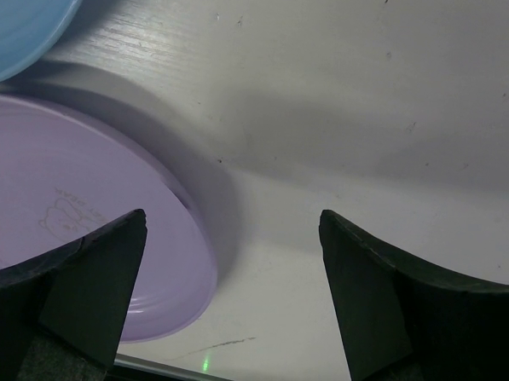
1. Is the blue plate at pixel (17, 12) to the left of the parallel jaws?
Yep
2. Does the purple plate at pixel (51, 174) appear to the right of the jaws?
Nope
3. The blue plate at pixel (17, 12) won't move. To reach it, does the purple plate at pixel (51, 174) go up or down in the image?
up
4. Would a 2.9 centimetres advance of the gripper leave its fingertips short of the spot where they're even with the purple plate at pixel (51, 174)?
Yep
